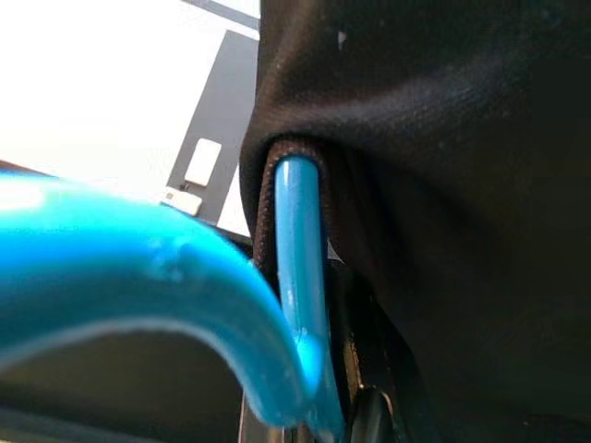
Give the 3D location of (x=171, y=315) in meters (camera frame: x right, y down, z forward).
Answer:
(-0.021, 0.017, 0.065)

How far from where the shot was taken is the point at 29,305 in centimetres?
4.9

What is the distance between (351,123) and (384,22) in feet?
0.057

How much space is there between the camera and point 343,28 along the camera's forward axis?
0.207 feet

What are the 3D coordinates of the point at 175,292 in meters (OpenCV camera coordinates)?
(-0.020, 0.013, 0.064)

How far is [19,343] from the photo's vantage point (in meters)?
0.051

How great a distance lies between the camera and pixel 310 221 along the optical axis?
6.3cm

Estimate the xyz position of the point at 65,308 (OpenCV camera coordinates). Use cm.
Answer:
(-3.0, 1.2, 4.8)

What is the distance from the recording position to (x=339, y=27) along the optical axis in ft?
0.207

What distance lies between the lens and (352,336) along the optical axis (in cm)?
6.9

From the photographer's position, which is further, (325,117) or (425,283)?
(425,283)

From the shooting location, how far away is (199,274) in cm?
6.5

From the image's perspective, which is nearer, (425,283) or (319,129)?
(319,129)

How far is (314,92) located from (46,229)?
0.047 meters

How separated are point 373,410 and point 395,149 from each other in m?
0.045

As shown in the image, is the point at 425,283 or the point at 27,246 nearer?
the point at 27,246

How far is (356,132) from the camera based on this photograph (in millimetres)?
67

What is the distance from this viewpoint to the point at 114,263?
49 millimetres
